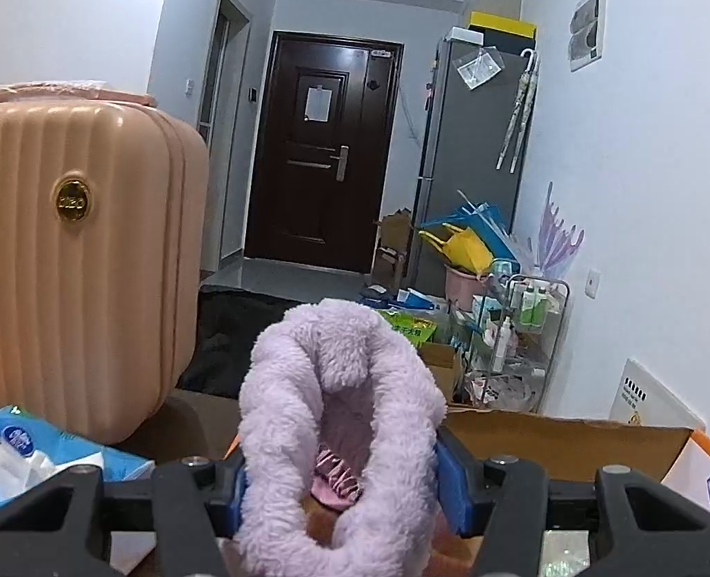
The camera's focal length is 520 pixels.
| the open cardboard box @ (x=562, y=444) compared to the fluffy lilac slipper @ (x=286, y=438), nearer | The fluffy lilac slipper |
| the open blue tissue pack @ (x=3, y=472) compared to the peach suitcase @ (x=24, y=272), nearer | The open blue tissue pack |
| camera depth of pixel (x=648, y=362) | 120.2 centimeters |
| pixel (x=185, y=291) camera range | 38.3 centimeters |
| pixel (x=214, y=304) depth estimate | 117.1 centimeters |
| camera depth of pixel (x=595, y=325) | 158.8 centimeters |
